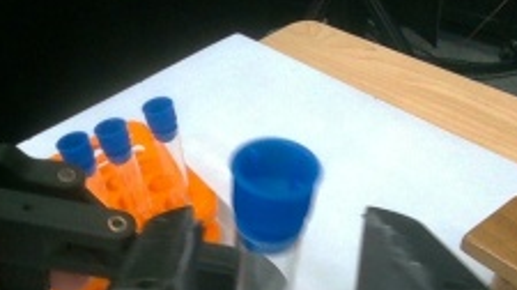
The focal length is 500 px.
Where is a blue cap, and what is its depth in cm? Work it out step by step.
Pixel: (274, 169)
Endpoints: (275, 139), (275, 252)
Span in pixels = 252 - 139 = 113 px
True span: about 2.2 cm
Depth = focal length * true span / span in pixels = 500 * 2.2 / 113 = 9.7 cm
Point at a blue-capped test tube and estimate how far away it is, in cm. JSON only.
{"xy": [113, 127], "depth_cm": 24.7}
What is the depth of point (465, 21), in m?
1.422
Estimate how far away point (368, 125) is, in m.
0.399
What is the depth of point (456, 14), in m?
1.422
